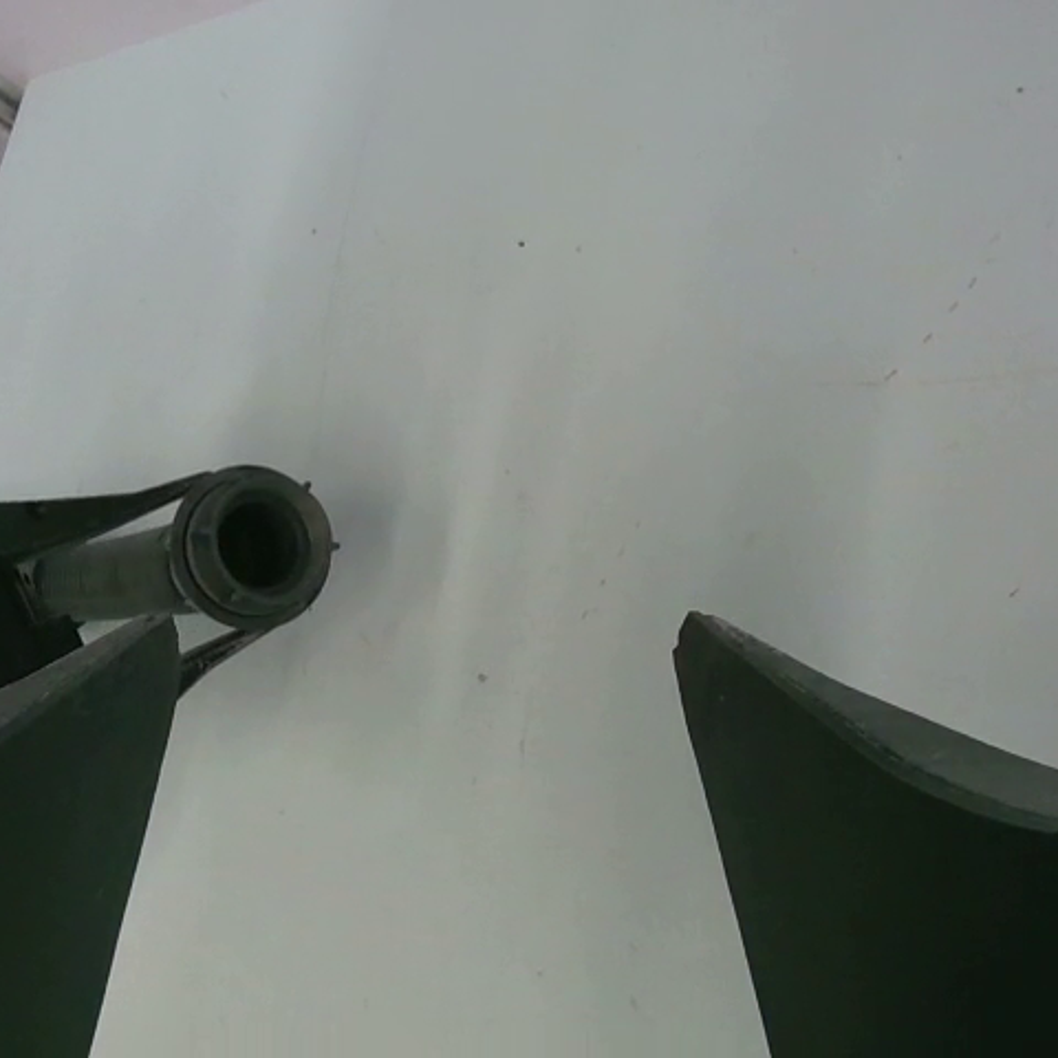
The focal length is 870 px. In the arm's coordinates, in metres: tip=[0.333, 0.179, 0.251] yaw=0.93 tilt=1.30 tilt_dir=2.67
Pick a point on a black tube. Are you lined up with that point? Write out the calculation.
Black tube: pixel (239, 560)
Spot straight below the gripper: (741, 757)
Offset right in the picture ≈ -0.163 m
Offset up in the picture ≈ 0.078 m
Picture right, in the arm's axes = (cos(yaw), sin(yaw)) = (cos(0.93), sin(0.93)) = (0.598, 0.802)
Picture up, in the arm's axes = (-sin(yaw), cos(yaw)) = (-0.802, 0.598)
Move = offset right × picture right + offset up × picture up = -0.163 × (0.598, 0.802) + 0.078 × (-0.802, 0.598) = (-0.160, -0.084) m
Goal = tip + move = (0.333, 0.179) + (-0.160, -0.084) = (0.173, 0.095) m
Distance to move = √((-0.160)² + (-0.084)²) = 0.181 m
Lined up (within 0.02 m)? 0.181 ≥ 0.02, so no
